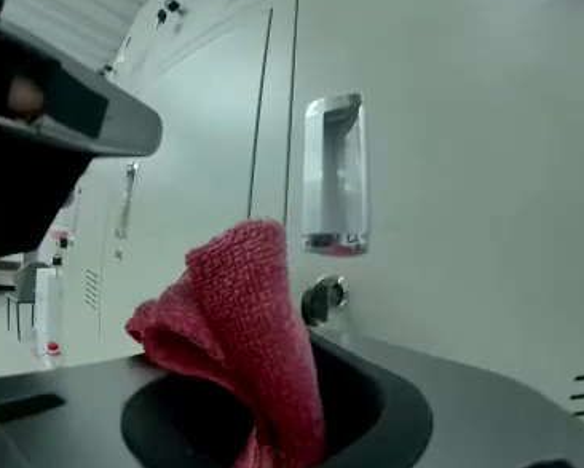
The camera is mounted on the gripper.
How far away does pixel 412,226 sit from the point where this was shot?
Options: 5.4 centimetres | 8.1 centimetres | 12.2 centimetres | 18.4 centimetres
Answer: 12.2 centimetres
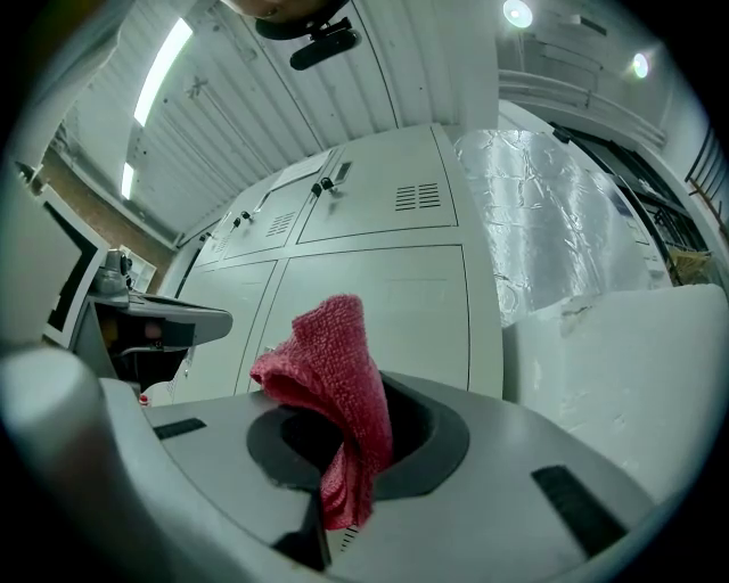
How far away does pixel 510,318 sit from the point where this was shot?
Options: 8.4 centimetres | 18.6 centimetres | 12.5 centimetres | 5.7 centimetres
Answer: 18.6 centimetres
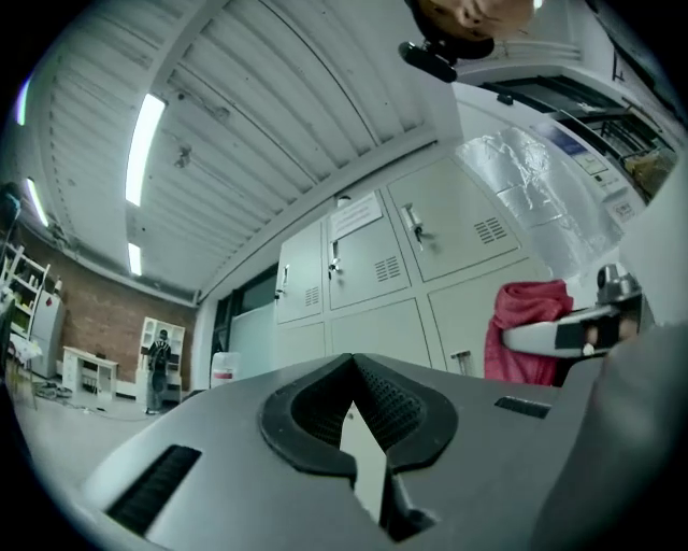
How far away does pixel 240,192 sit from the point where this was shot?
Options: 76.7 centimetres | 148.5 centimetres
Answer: 148.5 centimetres
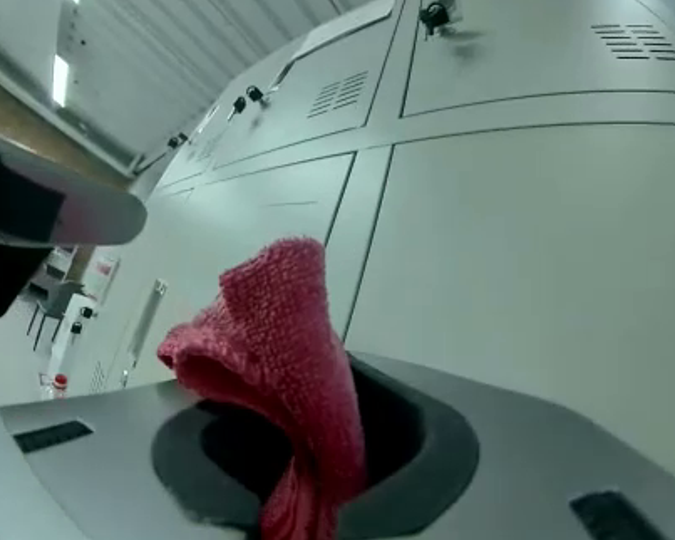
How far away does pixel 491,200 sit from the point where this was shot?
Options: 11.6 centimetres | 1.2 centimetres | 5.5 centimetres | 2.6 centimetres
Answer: 11.6 centimetres
